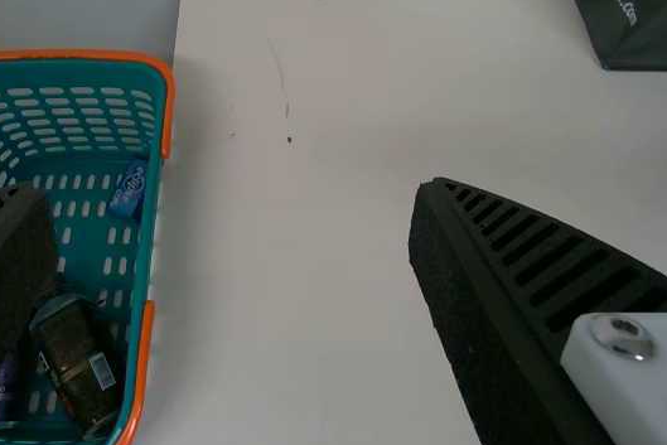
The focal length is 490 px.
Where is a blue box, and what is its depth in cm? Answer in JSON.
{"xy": [129, 185], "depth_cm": 61.2}
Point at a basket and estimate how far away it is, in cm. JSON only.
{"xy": [29, 56], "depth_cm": 50.5}
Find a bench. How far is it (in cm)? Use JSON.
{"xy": [298, 272], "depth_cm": 44.4}
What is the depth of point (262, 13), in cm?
58.7
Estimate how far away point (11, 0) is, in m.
0.635
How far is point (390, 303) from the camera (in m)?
0.431
